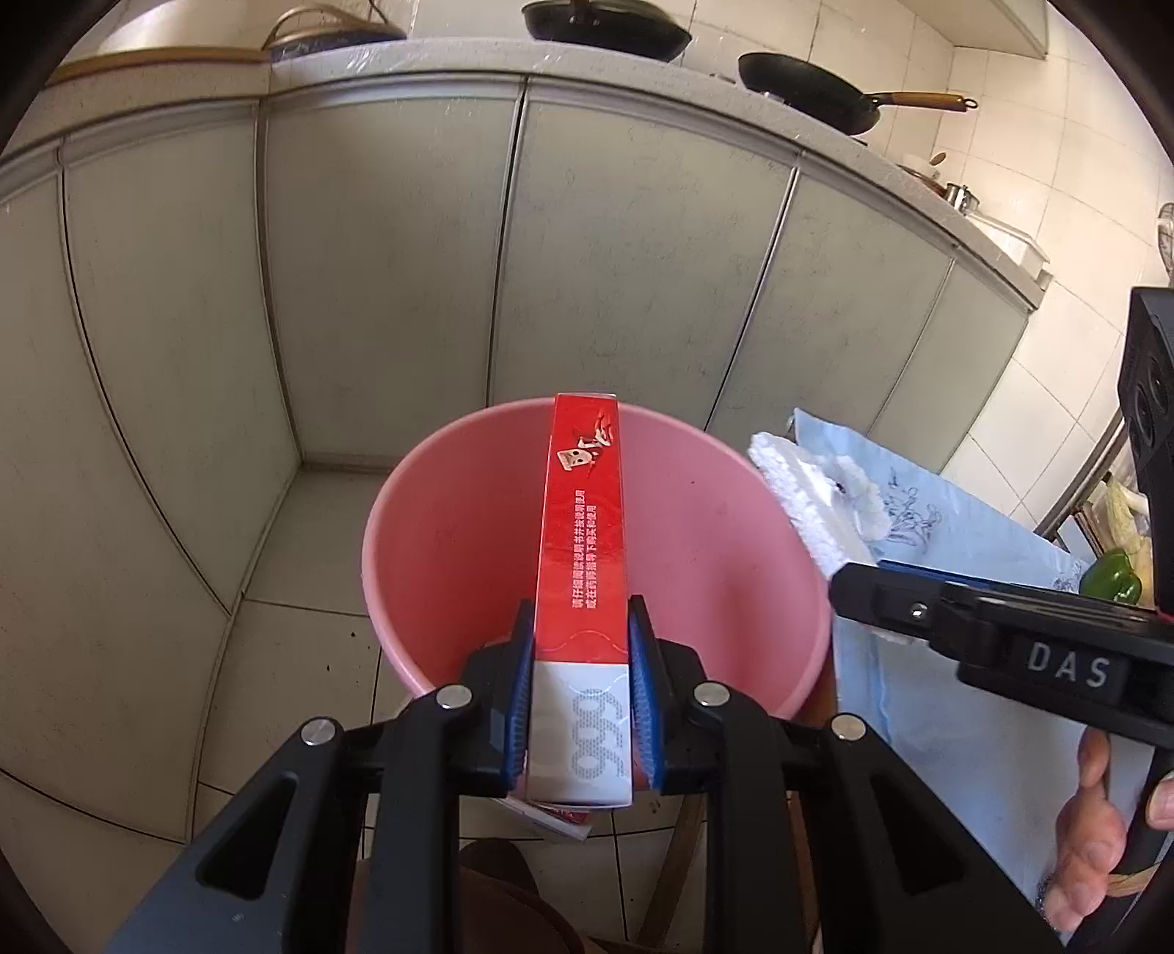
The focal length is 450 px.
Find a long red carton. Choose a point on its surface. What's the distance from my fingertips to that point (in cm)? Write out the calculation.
Where the fingertips would meet: pixel (583, 616), depth ≈ 13.1 cm
Long red carton: pixel (580, 704), depth ≈ 9.7 cm
Forward = object depth - fingertip depth = 9.7 - 13.1 = -3.4 cm
Right of the fingertips ≈ 0.0 cm
Down from the fingertips ≈ 1.2 cm
Total distance = √(forward² + right² + down²) = √((-3.4)² + 0.0² + 1.2²) = 3.6 cm
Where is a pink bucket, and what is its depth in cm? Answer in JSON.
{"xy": [723, 571], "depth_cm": 28.1}
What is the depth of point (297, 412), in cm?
69.8
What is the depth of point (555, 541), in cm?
12.3
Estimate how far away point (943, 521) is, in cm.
28.1
